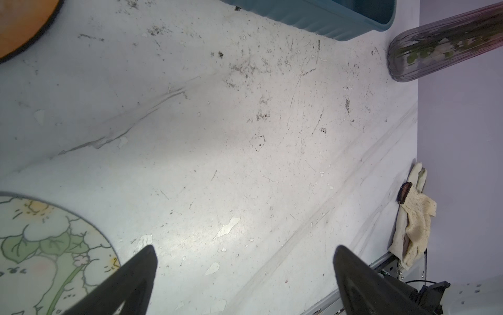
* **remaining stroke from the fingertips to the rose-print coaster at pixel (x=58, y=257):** 30 millimeters
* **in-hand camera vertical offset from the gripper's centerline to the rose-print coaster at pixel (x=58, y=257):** 45 millimeters down
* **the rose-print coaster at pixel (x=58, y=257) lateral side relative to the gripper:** left
